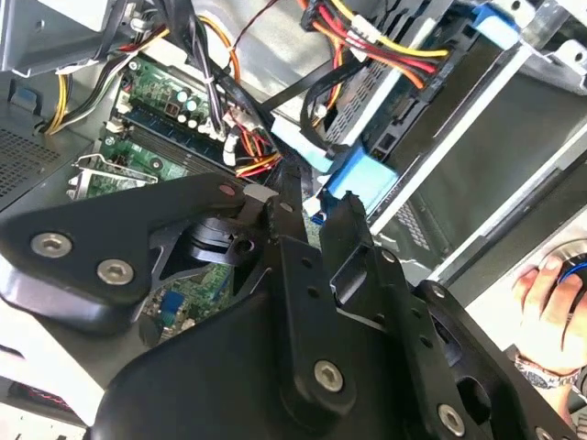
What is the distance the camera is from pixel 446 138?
0.170 m

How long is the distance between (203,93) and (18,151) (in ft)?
0.478

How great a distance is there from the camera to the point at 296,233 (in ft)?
0.354

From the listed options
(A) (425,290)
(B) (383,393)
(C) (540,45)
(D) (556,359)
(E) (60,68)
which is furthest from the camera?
(D) (556,359)

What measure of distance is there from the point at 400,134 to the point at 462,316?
93 mm

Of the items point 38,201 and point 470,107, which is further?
point 38,201

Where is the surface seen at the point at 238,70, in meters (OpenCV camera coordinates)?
(-0.040, -0.113, 0.275)

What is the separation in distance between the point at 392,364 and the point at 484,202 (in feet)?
0.577

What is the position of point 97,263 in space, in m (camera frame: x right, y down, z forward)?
(-0.036, 0.008, 0.066)

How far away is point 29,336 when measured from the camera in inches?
2.45

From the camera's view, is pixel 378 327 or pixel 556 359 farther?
pixel 556 359

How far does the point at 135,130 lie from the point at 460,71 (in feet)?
0.830

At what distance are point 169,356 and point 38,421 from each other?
0.309 metres

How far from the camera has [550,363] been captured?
407 millimetres

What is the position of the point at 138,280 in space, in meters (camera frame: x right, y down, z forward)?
(-0.029, 0.011, 0.067)

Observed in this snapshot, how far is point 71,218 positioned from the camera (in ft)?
0.237

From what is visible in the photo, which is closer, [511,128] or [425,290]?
[425,290]

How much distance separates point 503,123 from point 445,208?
65 mm

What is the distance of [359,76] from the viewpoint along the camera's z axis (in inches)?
8.51

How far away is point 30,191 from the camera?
0.826 ft

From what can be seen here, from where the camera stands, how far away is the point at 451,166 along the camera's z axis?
268 mm

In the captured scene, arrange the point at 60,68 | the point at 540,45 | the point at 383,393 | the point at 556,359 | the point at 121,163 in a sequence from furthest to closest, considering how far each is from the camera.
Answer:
the point at 556,359
the point at 121,163
the point at 60,68
the point at 540,45
the point at 383,393

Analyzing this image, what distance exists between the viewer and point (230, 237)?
105 millimetres
